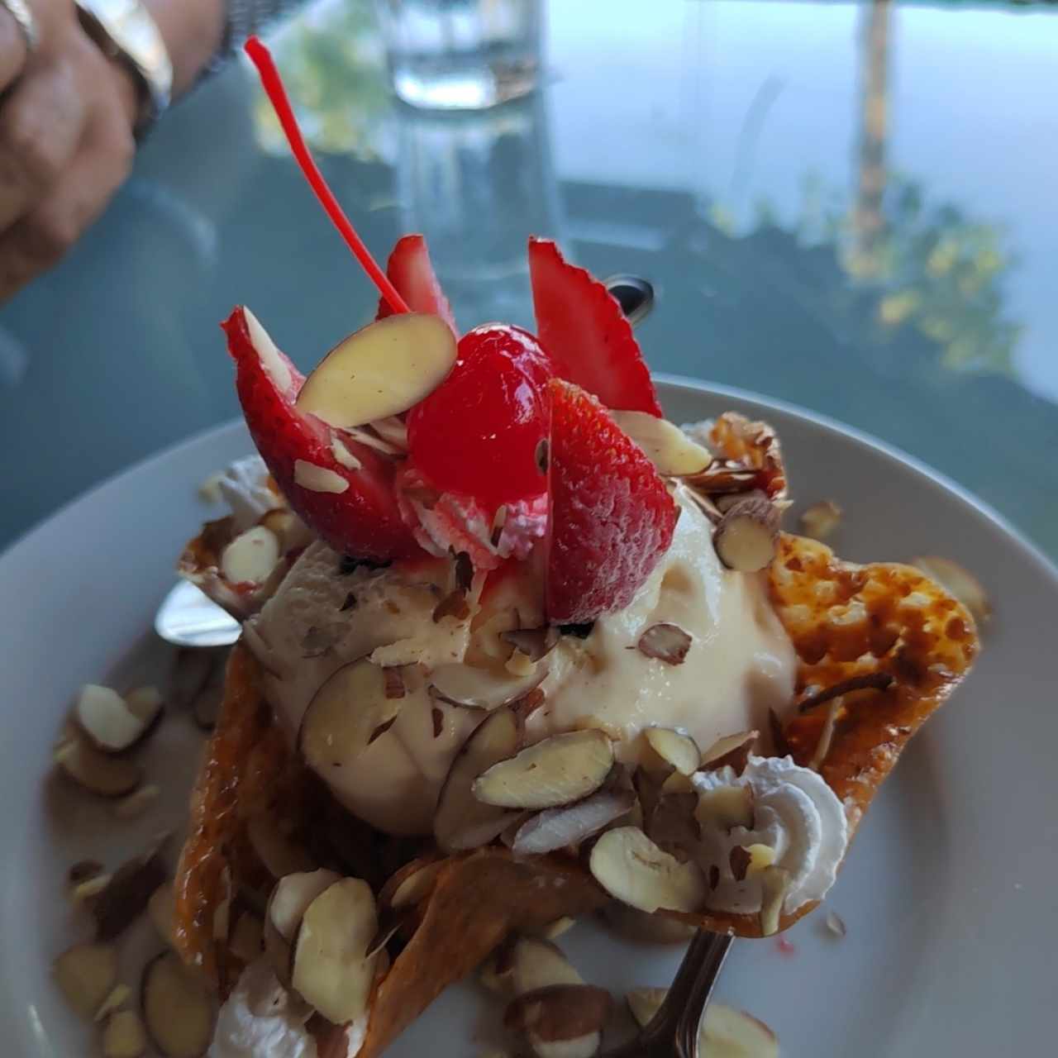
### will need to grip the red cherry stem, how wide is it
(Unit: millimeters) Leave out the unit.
2

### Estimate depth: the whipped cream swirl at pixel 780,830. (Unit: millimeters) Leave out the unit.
203

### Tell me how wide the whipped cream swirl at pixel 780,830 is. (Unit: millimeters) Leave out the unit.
21

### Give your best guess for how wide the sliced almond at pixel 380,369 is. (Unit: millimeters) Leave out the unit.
12

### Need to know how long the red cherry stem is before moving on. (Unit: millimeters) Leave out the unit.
39

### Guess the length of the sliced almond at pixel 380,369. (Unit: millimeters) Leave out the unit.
22

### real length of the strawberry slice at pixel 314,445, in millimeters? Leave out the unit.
38

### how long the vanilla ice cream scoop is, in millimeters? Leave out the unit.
72

